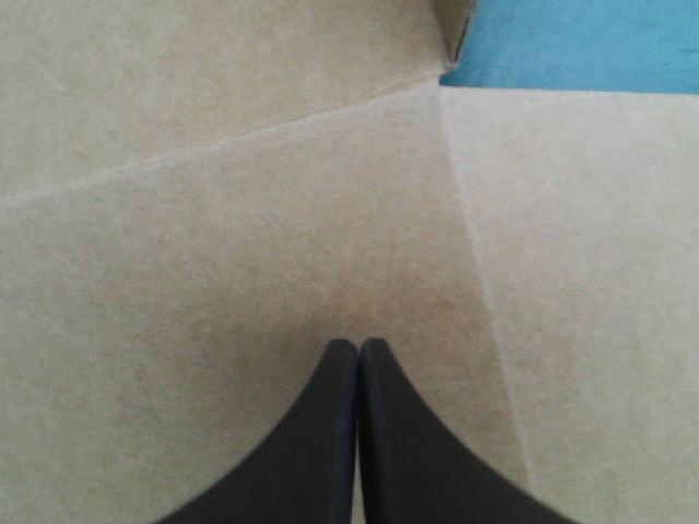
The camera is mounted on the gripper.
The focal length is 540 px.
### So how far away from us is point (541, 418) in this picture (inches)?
6.4 inches

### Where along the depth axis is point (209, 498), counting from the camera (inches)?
2.5 inches

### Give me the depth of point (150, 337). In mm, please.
170 millimetres

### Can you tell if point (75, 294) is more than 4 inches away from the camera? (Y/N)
Y

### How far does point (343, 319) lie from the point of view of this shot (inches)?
6.3 inches

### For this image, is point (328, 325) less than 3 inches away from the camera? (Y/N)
N

